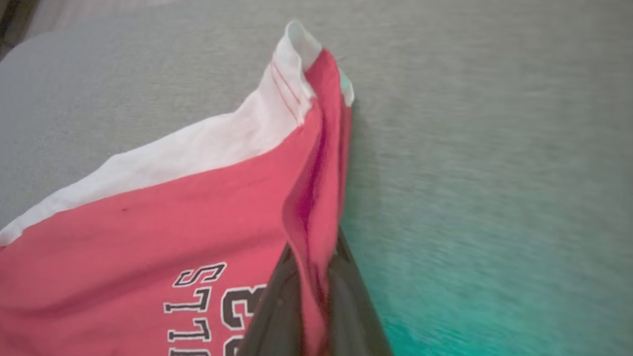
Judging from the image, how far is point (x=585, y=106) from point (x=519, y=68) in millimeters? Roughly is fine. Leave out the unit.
25
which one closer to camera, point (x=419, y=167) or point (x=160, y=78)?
point (x=419, y=167)
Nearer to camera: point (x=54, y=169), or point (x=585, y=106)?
point (x=585, y=106)
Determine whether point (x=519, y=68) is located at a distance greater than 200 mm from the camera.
nope
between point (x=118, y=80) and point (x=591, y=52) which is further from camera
point (x=118, y=80)
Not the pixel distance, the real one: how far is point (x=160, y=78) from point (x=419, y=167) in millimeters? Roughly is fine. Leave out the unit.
183
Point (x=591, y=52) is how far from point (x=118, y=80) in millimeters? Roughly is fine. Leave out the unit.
283
